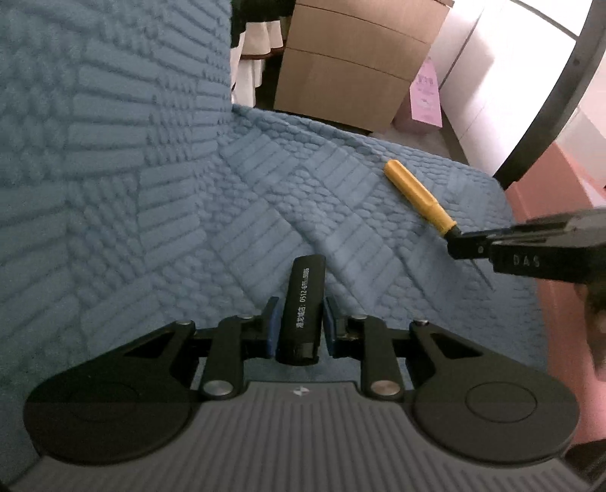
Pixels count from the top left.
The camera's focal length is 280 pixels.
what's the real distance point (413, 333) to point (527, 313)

That's roughly 24.6 cm.

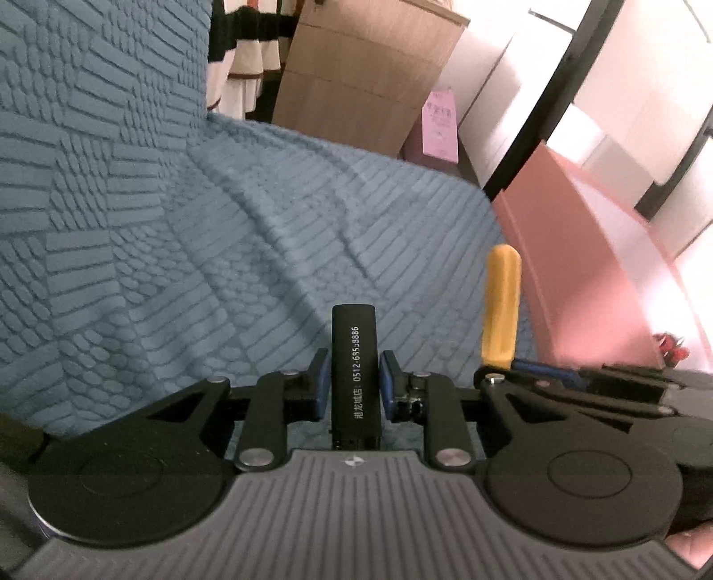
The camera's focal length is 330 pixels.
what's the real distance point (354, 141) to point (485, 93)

That's roughly 66.3 cm.

